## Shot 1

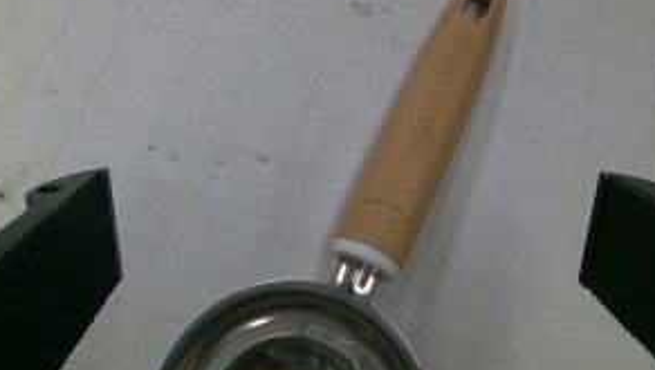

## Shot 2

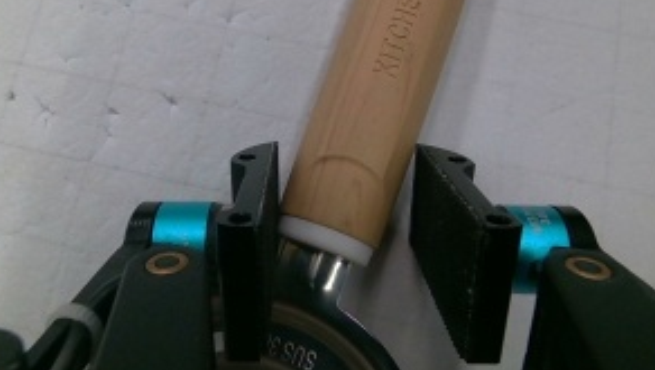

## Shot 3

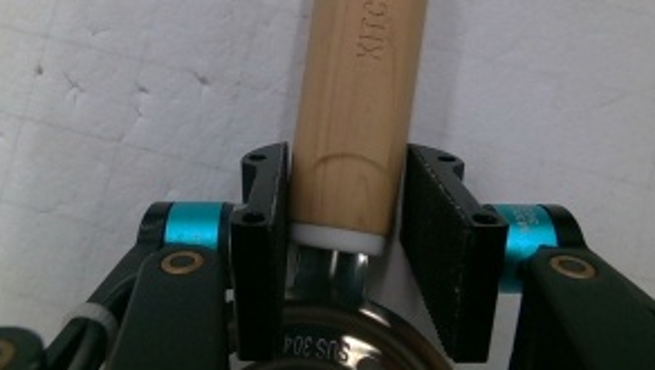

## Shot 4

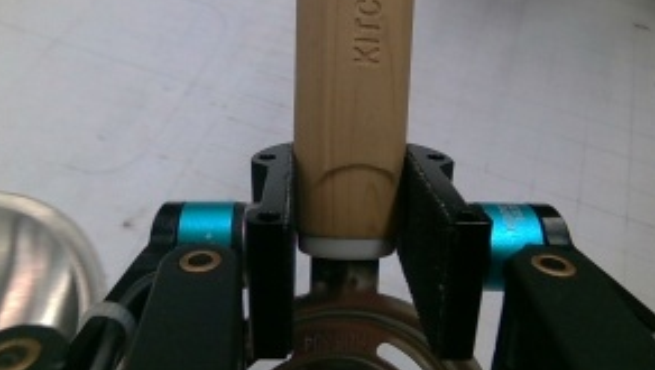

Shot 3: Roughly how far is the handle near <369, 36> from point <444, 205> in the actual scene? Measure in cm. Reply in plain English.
Between the handle near <369, 36> and point <444, 205>, the distance is 3 cm.
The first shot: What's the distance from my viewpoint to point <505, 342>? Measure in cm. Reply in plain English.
Looking through the camera, point <505, 342> is about 15 cm away.
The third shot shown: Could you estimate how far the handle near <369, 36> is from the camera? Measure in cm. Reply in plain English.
The camera sees the handle near <369, 36> at a depth of 8 cm.
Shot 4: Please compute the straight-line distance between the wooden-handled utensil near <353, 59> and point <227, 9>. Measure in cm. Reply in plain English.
Straight-line distance, the wooden-handled utensil near <353, 59> to point <227, 9>: 27 cm.
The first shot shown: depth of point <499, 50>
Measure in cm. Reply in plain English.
The camera sees point <499, 50> at a depth of 18 cm.
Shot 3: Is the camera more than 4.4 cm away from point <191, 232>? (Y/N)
Y
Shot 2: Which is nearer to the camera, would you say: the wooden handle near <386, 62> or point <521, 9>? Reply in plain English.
Looking at the wooden handle near <386, 62> and point <521, 9>, what sits nearer the lens is the wooden handle near <386, 62>.
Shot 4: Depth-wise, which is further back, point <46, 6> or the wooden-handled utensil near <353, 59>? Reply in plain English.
Of point <46, 6> and the wooden-handled utensil near <353, 59>, the more distant from the viewpoint is point <46, 6>.
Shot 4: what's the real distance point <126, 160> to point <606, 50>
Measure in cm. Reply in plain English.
Measured point to point, point <126, 160> and point <606, 50> are 30 cm apart.
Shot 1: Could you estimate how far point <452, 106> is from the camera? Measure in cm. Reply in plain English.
The distance from the camera to point <452, 106> is 15 cm.
